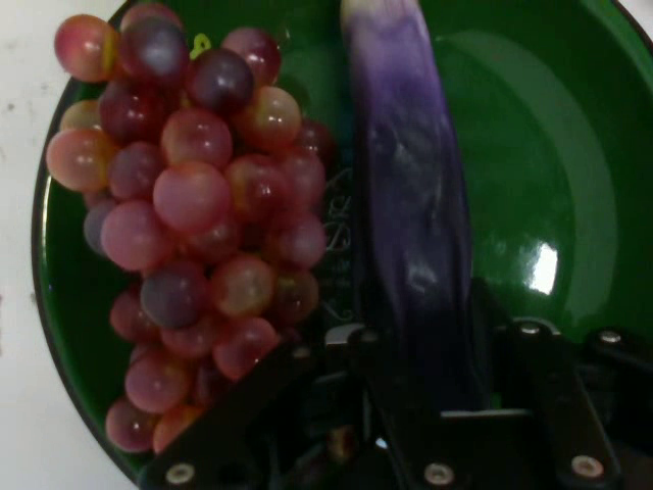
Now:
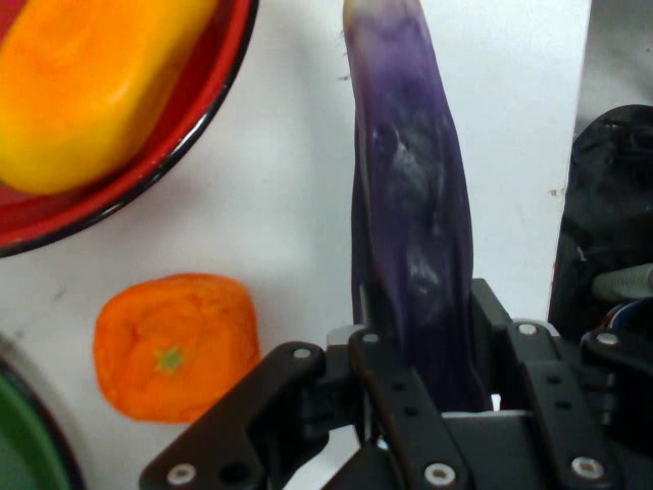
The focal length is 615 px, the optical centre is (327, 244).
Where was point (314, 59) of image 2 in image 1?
out of view
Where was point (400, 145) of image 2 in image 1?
moved
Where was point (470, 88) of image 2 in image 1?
out of view
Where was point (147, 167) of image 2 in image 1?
out of view
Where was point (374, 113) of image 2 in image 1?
moved
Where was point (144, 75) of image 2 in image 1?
out of view
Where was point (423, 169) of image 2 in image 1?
moved
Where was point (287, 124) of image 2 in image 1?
out of view
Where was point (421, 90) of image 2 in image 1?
moved
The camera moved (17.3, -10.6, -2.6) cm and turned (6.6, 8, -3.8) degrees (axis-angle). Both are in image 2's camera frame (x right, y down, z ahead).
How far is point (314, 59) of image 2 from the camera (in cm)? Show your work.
In image 1: out of view, so can't triangulate
Depth: about 26.8 cm
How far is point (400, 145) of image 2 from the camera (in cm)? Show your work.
In image 1: it moved, so can't triangulate
Depth: about 17.5 cm
